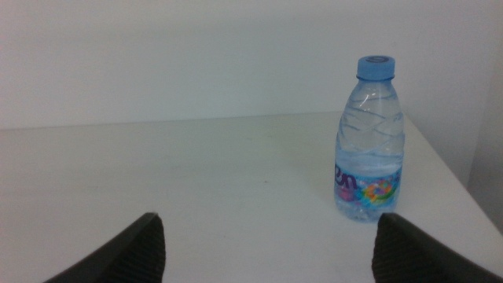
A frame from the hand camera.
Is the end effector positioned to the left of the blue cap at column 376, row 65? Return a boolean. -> True
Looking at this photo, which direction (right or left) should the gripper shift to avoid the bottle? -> Left
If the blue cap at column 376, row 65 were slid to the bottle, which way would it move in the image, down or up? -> Down
